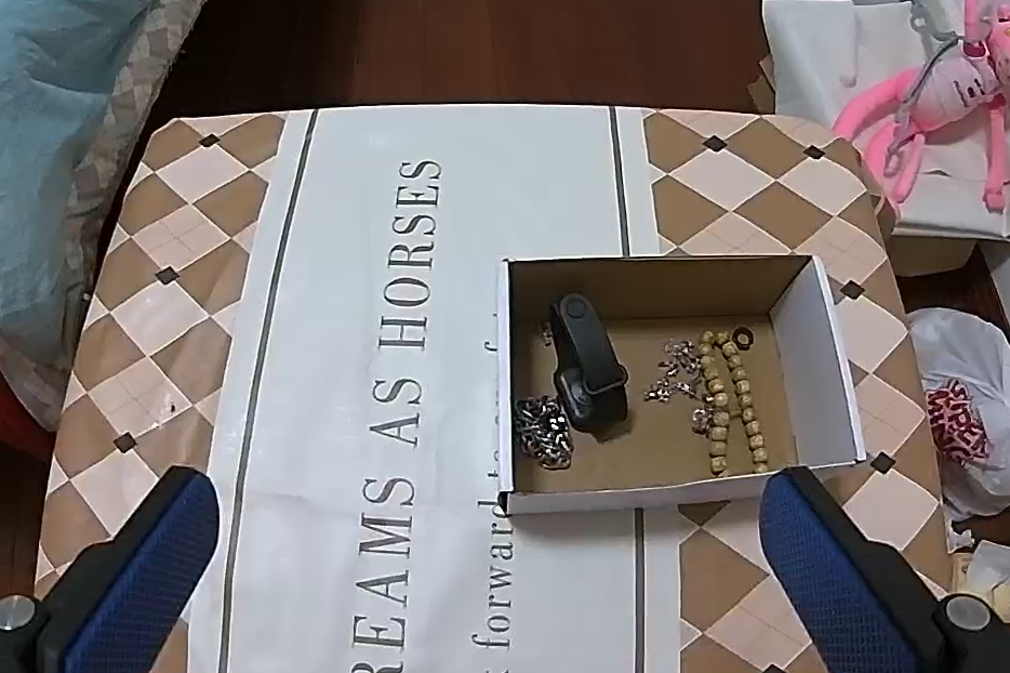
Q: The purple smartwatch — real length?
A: There isn't a purple smartwatch in this view.
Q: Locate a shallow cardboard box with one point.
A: (816,351)
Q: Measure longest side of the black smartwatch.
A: 7.5 centimeters
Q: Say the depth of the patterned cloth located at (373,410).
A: 37.4 centimeters
